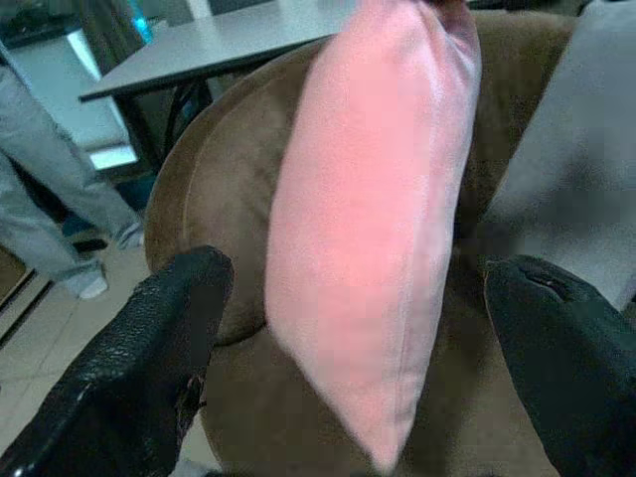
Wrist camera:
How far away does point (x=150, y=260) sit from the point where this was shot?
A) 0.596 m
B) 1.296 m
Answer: A
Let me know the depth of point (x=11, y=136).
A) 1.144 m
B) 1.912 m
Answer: A
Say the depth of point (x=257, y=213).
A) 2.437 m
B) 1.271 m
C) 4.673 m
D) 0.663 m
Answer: D
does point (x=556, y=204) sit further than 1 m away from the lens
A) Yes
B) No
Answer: B
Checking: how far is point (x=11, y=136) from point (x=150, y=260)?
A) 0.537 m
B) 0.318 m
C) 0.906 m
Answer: C
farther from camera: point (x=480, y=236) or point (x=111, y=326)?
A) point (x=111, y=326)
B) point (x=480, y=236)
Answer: B
